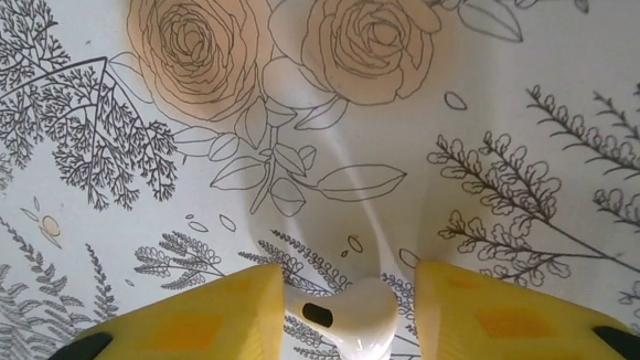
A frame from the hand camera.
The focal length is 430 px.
Compute the distance from the fingertips to the white earbud located at <356, 318>.

0.007 m

